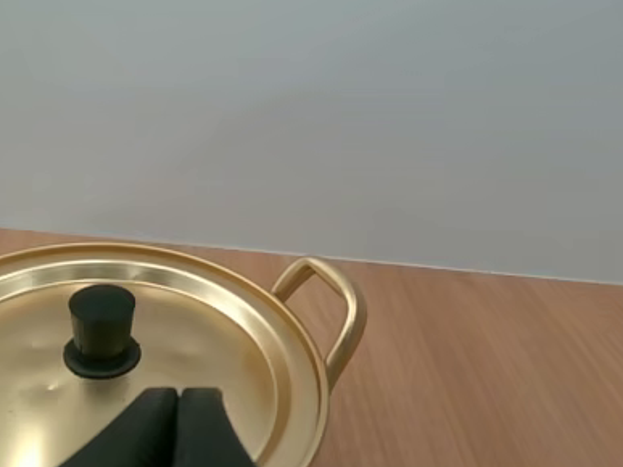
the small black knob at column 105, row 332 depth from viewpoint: 20.2 cm
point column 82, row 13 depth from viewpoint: 35.1 cm
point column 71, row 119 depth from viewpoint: 38.2 cm
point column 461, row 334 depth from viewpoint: 40.1 cm
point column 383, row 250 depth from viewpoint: 46.0 cm
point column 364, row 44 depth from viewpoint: 38.1 cm
